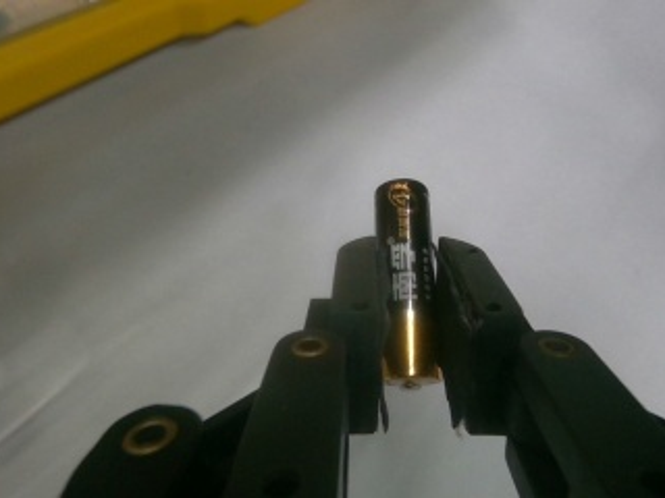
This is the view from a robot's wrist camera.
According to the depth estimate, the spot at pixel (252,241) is 15.6 centimetres from the camera.
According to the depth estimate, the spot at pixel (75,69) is 15.4 centimetres from the camera.
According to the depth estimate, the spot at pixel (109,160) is 15.8 centimetres from the camera.
